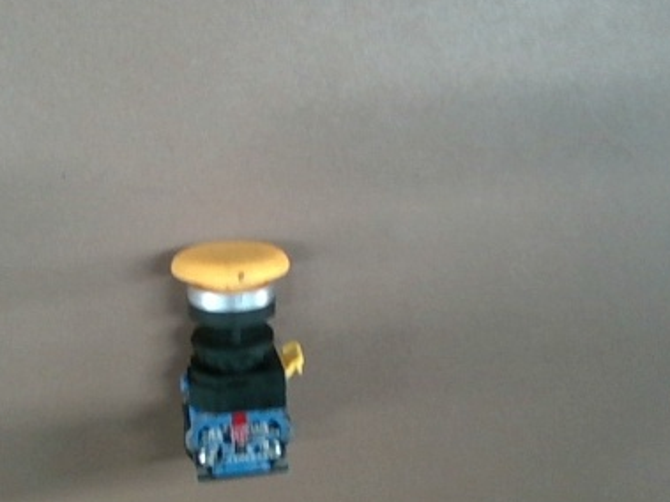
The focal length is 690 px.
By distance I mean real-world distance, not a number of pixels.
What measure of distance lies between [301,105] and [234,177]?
3.3cm

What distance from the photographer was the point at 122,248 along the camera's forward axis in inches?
9.11

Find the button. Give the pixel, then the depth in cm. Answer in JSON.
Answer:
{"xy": [230, 361], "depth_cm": 22.1}

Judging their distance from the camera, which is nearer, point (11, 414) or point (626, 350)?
point (11, 414)

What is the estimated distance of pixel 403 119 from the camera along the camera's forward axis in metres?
0.247

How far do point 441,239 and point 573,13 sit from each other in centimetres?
9.0

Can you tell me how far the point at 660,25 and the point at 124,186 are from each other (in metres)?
0.199

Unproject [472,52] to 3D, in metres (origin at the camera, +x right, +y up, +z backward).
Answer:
(0.047, 0.068, -0.248)

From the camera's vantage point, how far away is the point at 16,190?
219mm

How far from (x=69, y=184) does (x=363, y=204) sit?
101mm

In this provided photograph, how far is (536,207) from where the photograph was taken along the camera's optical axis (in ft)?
0.873

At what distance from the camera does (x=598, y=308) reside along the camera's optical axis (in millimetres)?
282

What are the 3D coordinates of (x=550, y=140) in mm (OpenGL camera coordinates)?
(78, 40, -262)

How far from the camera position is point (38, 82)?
0.214 meters

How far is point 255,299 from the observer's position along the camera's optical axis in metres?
0.218

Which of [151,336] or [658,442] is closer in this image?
[151,336]

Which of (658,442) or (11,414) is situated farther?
(658,442)

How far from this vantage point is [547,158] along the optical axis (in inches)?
10.36
